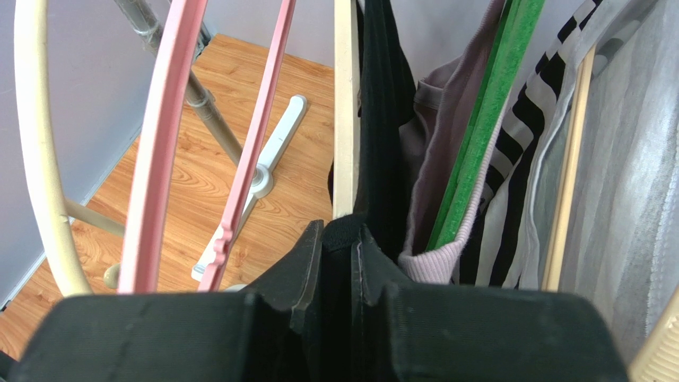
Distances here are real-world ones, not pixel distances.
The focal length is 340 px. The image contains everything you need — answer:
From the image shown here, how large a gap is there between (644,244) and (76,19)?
76.3 cm

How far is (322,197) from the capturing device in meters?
0.60

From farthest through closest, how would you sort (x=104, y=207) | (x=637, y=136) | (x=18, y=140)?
1. (x=104, y=207)
2. (x=18, y=140)
3. (x=637, y=136)

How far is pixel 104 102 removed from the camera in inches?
25.58

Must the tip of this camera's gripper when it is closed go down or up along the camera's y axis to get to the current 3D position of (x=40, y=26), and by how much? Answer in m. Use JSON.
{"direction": "up", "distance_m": 0.081}

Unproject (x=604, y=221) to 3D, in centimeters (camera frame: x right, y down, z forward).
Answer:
(14.0, 1.6, 17.6)

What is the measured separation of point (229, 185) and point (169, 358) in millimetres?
617

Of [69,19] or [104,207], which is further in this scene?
[104,207]

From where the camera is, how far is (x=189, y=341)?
31 mm

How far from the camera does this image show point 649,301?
135mm

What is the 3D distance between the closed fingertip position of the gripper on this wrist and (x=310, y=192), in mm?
455

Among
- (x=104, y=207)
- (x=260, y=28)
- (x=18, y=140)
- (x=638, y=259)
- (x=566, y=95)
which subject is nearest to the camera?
(x=638, y=259)

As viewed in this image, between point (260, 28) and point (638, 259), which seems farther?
point (260, 28)

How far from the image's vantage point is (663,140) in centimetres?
15.4

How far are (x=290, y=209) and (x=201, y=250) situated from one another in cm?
16.6

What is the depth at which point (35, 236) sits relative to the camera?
61.0 centimetres

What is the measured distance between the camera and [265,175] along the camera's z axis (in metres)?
0.59

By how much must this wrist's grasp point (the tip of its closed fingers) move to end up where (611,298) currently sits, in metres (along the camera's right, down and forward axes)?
(0.125, 0.032, 0.003)

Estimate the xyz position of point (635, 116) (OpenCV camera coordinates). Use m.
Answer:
(0.156, -0.038, 0.175)

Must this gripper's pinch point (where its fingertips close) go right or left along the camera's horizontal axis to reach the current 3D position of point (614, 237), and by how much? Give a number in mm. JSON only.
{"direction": "right", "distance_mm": 135}

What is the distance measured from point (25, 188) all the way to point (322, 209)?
0.51m

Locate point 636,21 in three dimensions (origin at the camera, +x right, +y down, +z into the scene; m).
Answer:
(0.179, -0.100, 0.201)

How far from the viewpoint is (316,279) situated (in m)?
0.09

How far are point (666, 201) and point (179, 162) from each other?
67.4 cm

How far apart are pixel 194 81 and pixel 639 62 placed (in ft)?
1.17

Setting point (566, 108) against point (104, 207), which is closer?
point (566, 108)

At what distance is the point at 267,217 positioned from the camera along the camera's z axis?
23.25 inches
